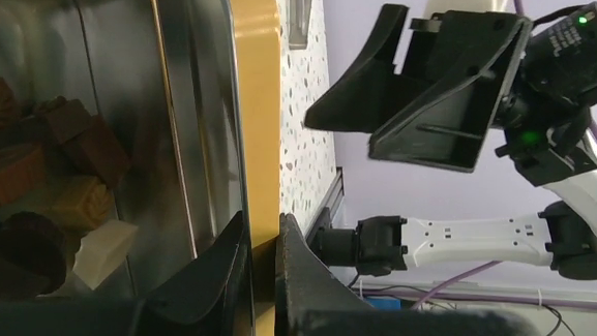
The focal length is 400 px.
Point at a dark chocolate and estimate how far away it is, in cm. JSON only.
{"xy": [95, 150], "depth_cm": 19.8}
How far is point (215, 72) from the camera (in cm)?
15.0
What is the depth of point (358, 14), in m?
0.84
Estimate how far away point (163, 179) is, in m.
0.22
